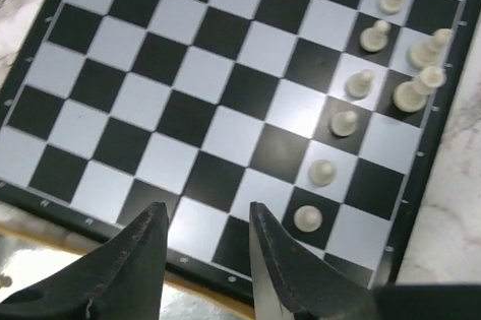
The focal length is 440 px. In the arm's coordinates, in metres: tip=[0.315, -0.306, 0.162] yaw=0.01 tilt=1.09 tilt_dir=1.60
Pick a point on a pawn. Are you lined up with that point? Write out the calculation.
Pawn: at (375, 34)
Spot straight below the gripper: (222, 230)
Error right in the image ≈ 0.098 m
Error up in the image ≈ 0.123 m
Image right, in the arm's axes = (cos(yaw), sin(yaw)) = (cos(0.01), sin(0.01)) = (1.000, 0.010)
Image up, in the arm's axes = (-sin(yaw), cos(yaw)) = (-0.010, 1.000)
Move = error right × image right + error up × image up = 0.098 × (1.000, 0.010) + 0.123 × (-0.010, 1.000) = (0.097, 0.124) m
Goal = tip + move = (0.315, -0.306) + (0.097, 0.124) = (0.412, -0.182) m
Length of the move = √(0.097² + 0.124²) = 0.157 m
Lined up (within 0.02 m)? 0.157 ≥ 0.02, so no
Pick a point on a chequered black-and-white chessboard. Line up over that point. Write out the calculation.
Chequered black-and-white chessboard: at (172, 93)
Spot straight below the gripper: (222, 230)
Error right in the image ≈ -0.033 m
Error up in the image ≈ 0.087 m
Image right, in the arm's axes = (cos(yaw), sin(yaw)) = (cos(0.01), sin(0.01)) = (1.000, 0.010)
Image up, in the arm's axes = (-sin(yaw), cos(yaw)) = (-0.010, 1.000)
Move = error right × image right + error up × image up = -0.033 × (1.000, 0.010) + 0.087 × (-0.010, 1.000) = (-0.034, 0.087) m
Goal = tip + move = (0.315, -0.306) + (-0.034, 0.087) = (0.281, -0.219) m
Length of the move = √((-0.034)² + 0.087²) = 0.093 m
Lined up to begin with (within 0.02 m)? 0.093 ≥ 0.02, so no
